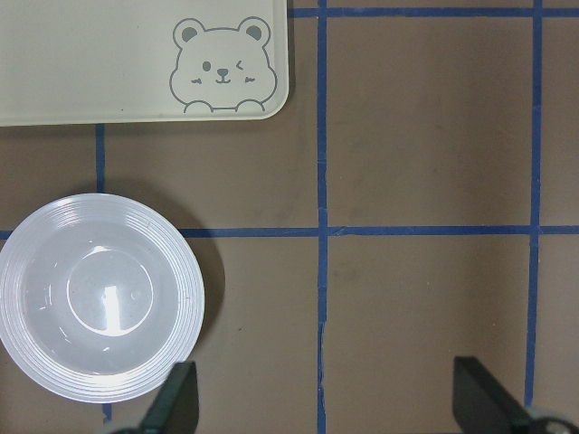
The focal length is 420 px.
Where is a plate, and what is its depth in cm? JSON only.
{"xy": [103, 298], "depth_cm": 47.0}
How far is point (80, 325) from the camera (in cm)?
47.0
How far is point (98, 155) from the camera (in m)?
0.465
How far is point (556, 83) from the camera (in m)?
0.465
